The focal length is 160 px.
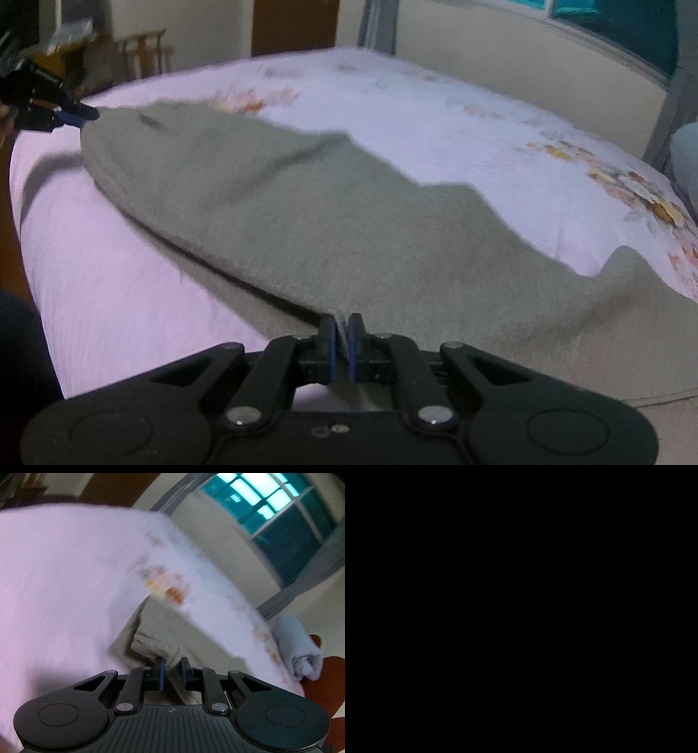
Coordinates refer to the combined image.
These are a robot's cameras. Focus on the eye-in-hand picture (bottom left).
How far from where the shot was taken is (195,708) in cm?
6.2

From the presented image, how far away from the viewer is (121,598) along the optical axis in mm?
257

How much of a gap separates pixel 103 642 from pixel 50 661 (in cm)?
7.5

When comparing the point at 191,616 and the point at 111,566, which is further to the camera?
the point at 191,616

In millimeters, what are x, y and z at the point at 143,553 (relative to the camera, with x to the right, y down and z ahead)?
(-87, -201, 427)

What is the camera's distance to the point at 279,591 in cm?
172.9

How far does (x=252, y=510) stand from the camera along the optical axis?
135.3 cm

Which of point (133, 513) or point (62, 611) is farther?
point (133, 513)

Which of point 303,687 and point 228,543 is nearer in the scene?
point 303,687

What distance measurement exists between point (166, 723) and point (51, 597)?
194 millimetres

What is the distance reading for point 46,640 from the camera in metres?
0.127

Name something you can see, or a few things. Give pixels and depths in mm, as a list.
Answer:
- pants (155, 645): 154 mm
- bed (54, 580): 169 mm
- rolled grey garment (300, 647): 943 mm

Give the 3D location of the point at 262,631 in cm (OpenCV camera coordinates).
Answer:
(63.3, 5.2, 103.5)

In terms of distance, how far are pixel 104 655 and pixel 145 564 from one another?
0.291 metres

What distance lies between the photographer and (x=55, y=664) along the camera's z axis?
0.403ft

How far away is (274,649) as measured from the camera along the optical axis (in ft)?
3.364

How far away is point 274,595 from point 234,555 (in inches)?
29.27

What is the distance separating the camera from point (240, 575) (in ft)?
5.607
